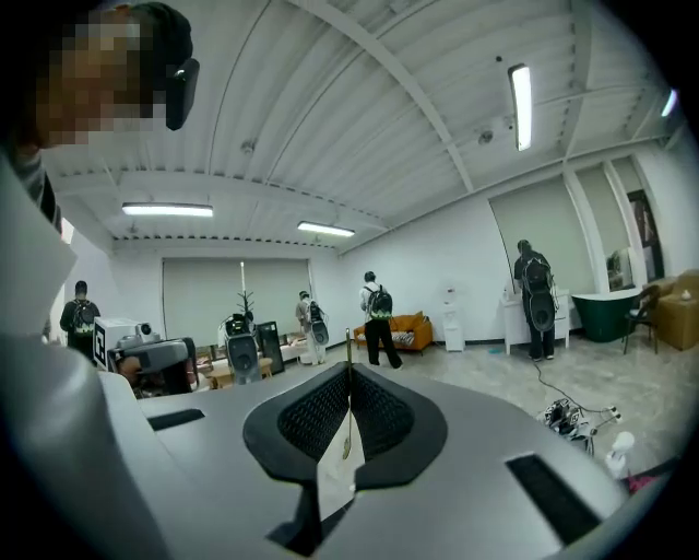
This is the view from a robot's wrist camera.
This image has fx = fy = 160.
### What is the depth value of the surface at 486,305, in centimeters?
Estimated at 245.6 cm.

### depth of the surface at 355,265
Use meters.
The depth is 4.651 m.

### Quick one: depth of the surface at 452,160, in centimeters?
Estimated at 181.1 cm.

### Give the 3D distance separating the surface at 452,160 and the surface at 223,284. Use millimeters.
About 4817 mm.

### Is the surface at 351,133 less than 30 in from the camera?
No

